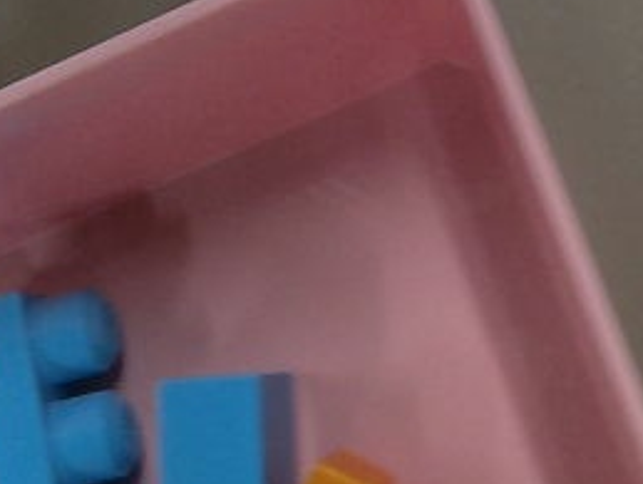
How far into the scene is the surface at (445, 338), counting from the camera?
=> Close to 0.350 metres.
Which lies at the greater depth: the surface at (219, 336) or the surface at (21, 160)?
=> It's the surface at (219, 336).
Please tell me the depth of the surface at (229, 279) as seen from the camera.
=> Depth: 0.369 metres.
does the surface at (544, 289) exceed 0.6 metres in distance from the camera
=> nope
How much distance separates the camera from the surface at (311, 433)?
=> About 0.359 metres.
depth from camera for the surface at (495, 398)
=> About 0.345 metres from the camera.
